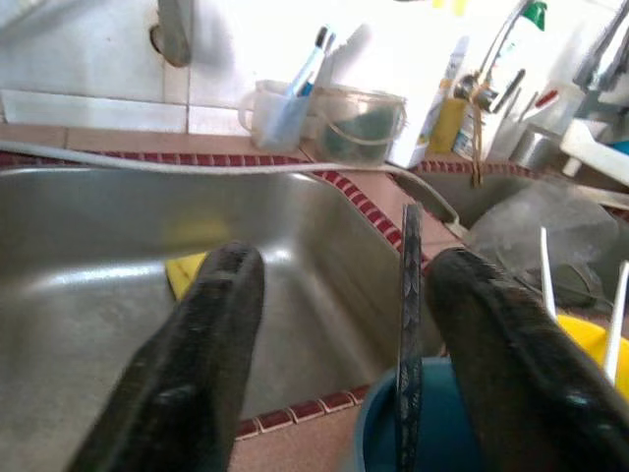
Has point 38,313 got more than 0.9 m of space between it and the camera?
no

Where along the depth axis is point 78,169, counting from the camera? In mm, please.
403 mm, roughly.

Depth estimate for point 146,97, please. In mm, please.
474 mm or so.

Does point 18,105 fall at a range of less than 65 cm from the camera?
yes

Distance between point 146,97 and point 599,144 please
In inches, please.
About 28.9 in apart.

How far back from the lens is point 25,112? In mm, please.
That's 430 mm.

